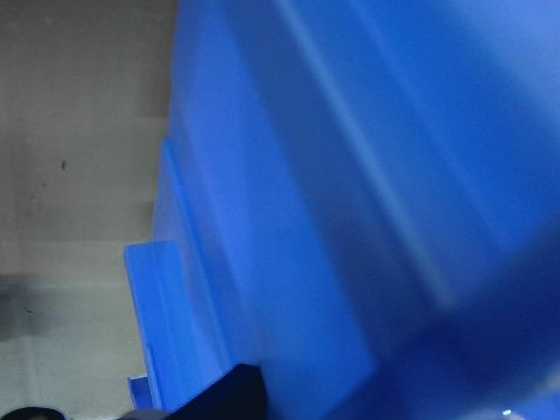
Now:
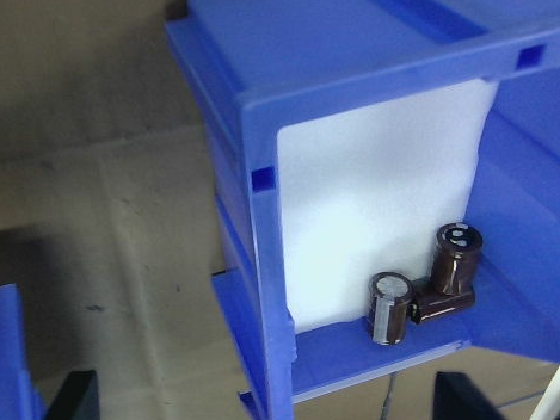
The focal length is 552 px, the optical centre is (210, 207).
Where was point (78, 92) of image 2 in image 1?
out of view
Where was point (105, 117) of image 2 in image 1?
out of view
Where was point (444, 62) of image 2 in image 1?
out of view
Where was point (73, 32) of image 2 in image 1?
out of view
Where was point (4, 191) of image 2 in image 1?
out of view
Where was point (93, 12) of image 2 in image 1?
out of view
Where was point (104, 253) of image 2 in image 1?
out of view
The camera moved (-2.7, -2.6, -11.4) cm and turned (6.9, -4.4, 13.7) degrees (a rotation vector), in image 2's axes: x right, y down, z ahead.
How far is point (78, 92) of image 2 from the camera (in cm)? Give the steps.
In image 1: out of view, so can't triangulate
Depth by eye ≈ 29.4 cm
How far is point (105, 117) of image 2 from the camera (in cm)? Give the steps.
In image 1: out of view, so can't triangulate
Depth by eye ≈ 30.7 cm
